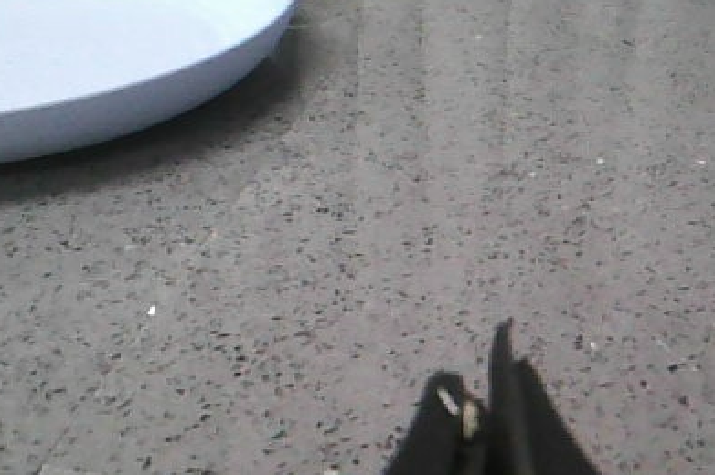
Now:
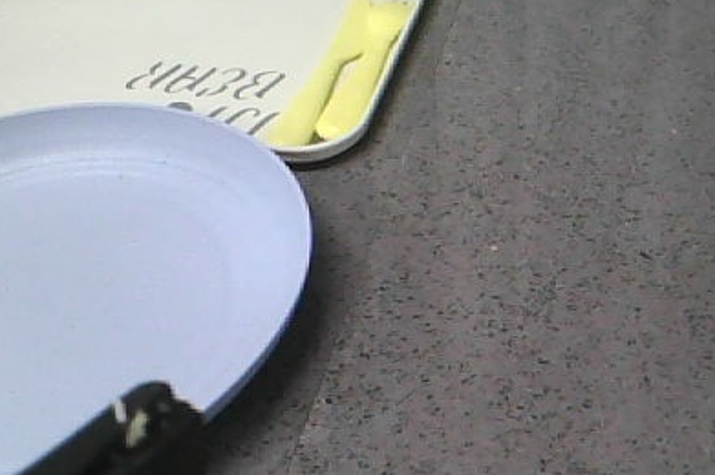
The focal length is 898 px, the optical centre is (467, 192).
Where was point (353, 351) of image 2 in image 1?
[337, 92]
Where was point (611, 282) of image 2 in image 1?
[594, 56]
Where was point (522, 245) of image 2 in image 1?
[506, 36]
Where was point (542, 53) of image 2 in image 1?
out of view
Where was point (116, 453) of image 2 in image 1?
on the gripper
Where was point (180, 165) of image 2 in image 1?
out of view
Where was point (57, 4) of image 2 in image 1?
out of view
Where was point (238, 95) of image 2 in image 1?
out of view
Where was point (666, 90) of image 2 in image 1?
out of view
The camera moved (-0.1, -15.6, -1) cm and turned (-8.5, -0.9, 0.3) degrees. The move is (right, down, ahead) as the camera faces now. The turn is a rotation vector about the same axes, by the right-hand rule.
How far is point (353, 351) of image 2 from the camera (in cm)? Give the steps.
Match in image 1: (337, 92)
Lens distortion: small
With the camera's turn undone = (337, 92) rotated by (8.5, 0.9, -0.3) degrees = (347, -45)
Disparity in y = -45 - 351 = -396 px
Pixels from centre = -45 - 192 = -237 px
Depth = (focal length * move down - pixels from centre * move ahead) / disparity = (898 * (-15.6) - (-237) * (-1)) / (-396) = (-14008.8 - 237) / (-396) = -14245.8 / (-396) = 36.0 cm
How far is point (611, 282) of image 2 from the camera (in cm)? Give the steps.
Match in image 1: (594, 56)
Lens distortion: small
With the camera's turn undone = (594, 56) rotated by (8.5, 0.9, -0.3) degrees = (612, -86)
Disparity in y = -86 - 282 = -368 px
Pixels from centre = -86 - 192 = -278 px
Depth = (focal length * move down - pixels from centre * move ahead) / disparity = (898 * (-15.6) - (-278) * (-1)) / (-368) = (-14008.8 - 278) / (-368) = -14286.8 / (-368) = 38.8 cm
